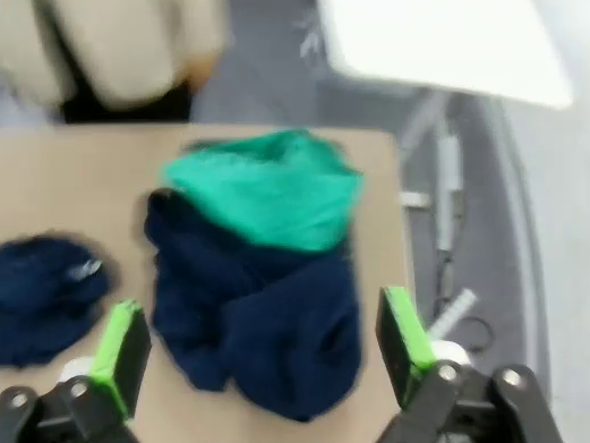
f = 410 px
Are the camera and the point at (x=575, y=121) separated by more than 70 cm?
Yes
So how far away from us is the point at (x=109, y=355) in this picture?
10.4 cm
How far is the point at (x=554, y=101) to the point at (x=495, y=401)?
99.3 cm
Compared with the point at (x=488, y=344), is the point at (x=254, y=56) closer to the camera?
No
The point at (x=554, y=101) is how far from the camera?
82.5 cm
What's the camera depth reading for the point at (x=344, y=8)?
83.8 cm
